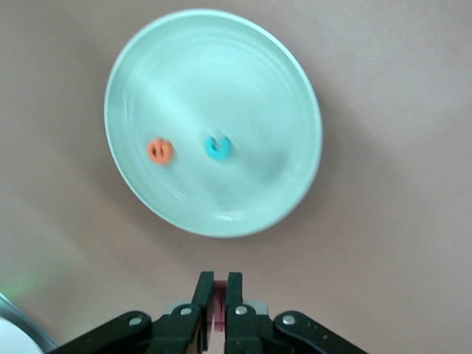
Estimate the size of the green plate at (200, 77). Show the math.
Actual size: about 19.5 cm
Edge pixels: (130, 41), (295, 206)
Apparent size = sqrt((295 - 130)^2 + (206 - 41)^2) = 233 px
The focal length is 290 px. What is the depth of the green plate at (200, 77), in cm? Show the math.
Depth = focal length * actual size / apparent size = 290 * 19.5 / 233 = 24.3 cm
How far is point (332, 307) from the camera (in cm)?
31.6
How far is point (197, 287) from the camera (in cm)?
14.1
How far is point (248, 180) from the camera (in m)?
0.276
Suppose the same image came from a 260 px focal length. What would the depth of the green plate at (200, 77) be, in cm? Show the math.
Depth = focal length * actual size / apparent size = 260 * 19.5 / 233 = 21.8 cm
